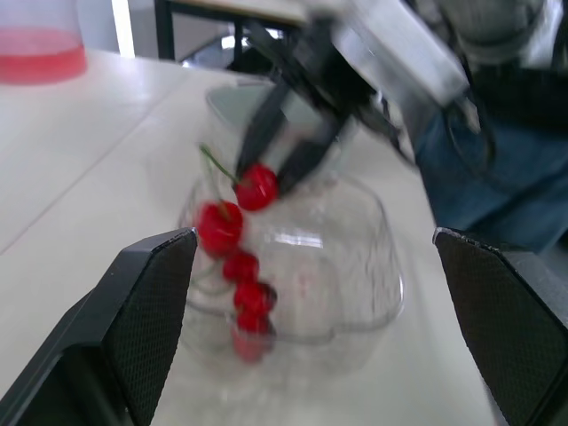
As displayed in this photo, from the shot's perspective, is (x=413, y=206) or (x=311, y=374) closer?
(x=311, y=374)

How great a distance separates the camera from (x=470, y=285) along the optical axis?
0.082 metres

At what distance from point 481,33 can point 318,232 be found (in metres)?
0.209

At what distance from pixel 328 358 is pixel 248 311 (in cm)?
6.9

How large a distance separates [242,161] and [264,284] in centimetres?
8.6

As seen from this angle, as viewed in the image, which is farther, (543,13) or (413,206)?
(413,206)

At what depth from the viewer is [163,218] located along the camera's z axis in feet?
1.060

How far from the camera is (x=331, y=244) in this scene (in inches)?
13.03

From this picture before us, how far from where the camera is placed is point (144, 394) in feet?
0.216

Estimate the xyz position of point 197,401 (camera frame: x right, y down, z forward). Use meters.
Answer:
(-0.055, 0.117, 0.213)

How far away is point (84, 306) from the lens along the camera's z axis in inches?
2.38

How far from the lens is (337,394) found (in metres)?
0.227

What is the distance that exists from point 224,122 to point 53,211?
185 mm

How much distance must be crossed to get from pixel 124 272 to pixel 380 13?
4.66 inches

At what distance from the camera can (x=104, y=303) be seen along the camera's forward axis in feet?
0.199

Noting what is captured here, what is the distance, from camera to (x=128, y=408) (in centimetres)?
6.2

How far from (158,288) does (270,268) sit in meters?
0.224

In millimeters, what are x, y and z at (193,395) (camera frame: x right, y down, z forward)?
(-58, 114, 216)

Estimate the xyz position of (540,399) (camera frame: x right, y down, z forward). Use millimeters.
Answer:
(45, 33, 61)

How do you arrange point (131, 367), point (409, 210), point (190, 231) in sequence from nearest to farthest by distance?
1. point (131, 367)
2. point (190, 231)
3. point (409, 210)

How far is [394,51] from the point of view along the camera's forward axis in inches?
4.93

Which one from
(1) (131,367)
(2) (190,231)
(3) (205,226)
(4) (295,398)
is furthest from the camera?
(3) (205,226)
